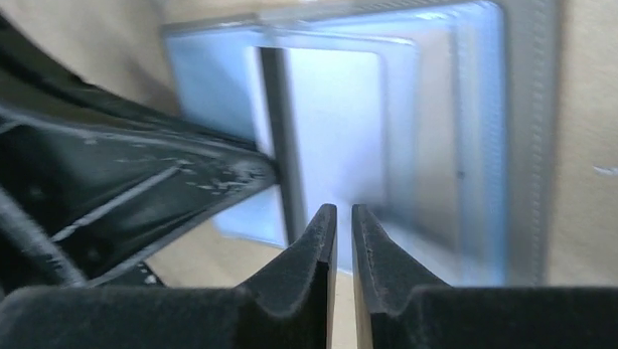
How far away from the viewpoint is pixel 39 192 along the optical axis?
0.16 meters

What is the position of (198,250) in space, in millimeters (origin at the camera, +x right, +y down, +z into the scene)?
(-63, 44, 260)

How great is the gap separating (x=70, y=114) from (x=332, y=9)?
0.09 meters

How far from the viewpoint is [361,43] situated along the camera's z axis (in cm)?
13.5

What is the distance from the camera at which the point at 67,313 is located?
0.114 feet

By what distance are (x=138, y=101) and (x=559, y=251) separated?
0.21 metres

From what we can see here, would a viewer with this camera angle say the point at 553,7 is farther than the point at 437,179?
No

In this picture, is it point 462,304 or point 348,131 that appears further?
point 348,131

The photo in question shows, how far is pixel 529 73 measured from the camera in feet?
0.37

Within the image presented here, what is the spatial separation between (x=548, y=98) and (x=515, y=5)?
1.03 inches

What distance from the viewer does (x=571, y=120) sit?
0.11 m

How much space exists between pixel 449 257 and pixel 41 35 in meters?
0.27

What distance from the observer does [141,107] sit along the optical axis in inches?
6.85

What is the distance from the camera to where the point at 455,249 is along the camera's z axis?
0.14 metres

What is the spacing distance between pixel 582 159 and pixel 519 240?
0.102ft

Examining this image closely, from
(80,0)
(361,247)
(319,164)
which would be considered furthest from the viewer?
(80,0)

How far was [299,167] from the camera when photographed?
6.76 inches

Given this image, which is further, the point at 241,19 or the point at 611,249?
the point at 241,19

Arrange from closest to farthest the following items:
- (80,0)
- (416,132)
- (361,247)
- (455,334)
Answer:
(455,334) < (361,247) < (416,132) < (80,0)

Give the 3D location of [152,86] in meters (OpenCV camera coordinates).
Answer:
(-0.077, -0.044, 0.224)

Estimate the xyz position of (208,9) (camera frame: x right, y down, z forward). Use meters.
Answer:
(-0.040, -0.067, 0.180)

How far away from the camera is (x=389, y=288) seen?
0.08m

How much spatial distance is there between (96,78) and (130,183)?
0.12 m
